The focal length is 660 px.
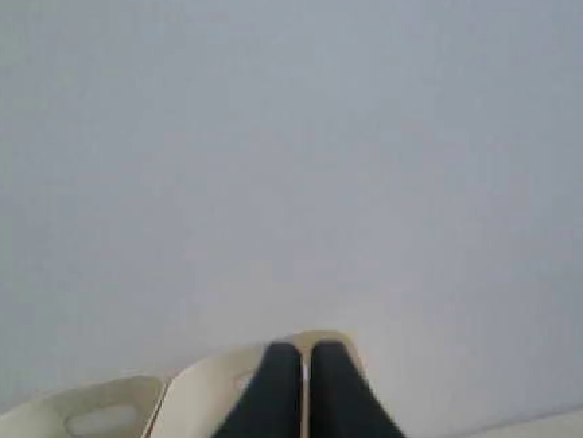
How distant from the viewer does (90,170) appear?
24.81 inches

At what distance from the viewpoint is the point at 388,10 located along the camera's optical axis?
0.590 m

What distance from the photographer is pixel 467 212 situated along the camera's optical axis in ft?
2.076

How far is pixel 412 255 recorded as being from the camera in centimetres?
64.4

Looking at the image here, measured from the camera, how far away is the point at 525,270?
2.116ft

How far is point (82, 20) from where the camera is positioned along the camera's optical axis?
1.962 feet

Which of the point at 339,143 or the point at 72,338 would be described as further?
the point at 72,338

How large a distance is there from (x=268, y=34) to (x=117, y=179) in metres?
0.196

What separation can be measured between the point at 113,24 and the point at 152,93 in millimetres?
68

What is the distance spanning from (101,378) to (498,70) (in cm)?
48.9

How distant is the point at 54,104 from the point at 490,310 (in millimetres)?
460

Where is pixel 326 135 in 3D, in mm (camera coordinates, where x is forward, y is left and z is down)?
(617, -33, -78)

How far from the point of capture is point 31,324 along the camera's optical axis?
66.9cm

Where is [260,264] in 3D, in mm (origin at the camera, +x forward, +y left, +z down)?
(650, 30, 45)

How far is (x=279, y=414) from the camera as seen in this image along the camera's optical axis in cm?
8.9

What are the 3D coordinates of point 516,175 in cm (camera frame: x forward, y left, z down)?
(62.3, -21.3, -4.1)

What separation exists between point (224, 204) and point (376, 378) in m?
0.235

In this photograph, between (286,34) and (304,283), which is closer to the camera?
(286,34)

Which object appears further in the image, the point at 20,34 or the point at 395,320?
the point at 395,320

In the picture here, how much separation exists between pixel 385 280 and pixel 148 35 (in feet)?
1.048

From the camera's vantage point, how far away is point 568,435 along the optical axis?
0.638 metres
